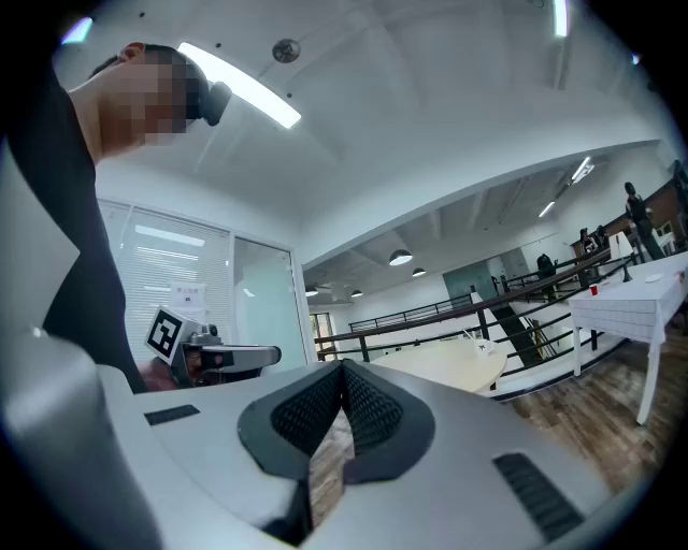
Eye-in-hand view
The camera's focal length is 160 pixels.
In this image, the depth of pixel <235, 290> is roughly 156.4 cm.
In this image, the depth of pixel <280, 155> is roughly 195.9 cm.
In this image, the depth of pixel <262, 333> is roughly 171.1 cm.
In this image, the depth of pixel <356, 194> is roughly 217.1 cm.
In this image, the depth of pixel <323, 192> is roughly 253.6 cm.
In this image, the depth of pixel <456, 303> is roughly 609.3 cm.
